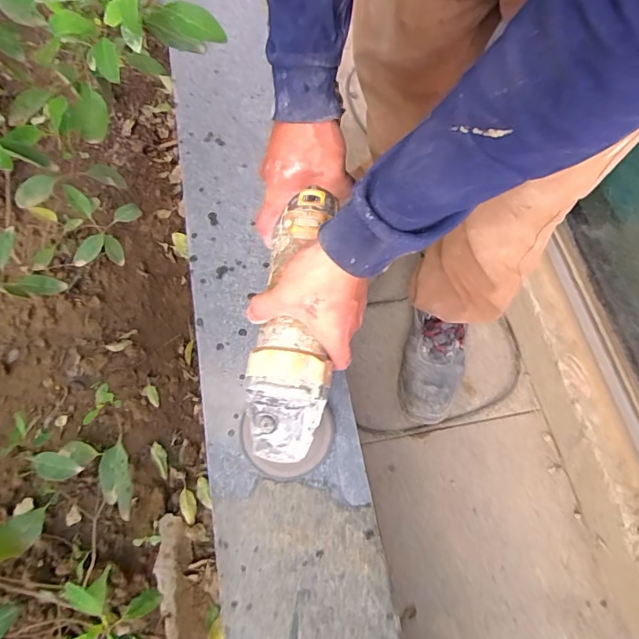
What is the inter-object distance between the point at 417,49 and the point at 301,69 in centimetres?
25.1

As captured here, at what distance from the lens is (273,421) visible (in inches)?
15.18

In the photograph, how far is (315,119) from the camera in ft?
1.243

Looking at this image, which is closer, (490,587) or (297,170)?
(297,170)

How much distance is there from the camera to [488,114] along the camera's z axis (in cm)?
27.7

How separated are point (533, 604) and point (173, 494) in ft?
1.972

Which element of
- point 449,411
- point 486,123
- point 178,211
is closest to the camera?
point 486,123

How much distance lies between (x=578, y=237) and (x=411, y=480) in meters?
0.505

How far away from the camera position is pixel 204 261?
21.09 inches

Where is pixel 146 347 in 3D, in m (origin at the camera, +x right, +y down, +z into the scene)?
(-0.229, 0.037, 0.602)

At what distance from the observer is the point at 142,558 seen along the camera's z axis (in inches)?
19.40

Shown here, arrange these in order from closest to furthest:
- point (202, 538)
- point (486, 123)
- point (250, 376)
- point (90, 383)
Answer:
point (486, 123) < point (250, 376) < point (202, 538) < point (90, 383)

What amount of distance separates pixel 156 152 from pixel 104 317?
297mm

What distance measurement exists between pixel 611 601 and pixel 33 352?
3.080 ft

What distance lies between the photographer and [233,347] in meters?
0.493

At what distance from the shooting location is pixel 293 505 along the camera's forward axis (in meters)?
0.431

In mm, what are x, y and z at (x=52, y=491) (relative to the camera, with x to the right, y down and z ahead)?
(-305, 196, 519)

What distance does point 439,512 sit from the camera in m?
0.787

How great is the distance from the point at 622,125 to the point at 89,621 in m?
0.617

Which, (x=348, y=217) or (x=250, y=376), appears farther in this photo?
(x=250, y=376)

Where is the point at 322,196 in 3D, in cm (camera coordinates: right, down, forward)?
(0.3, -11.3, 41.7)

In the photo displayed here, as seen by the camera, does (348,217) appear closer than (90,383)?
Yes

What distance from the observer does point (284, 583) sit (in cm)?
40.4
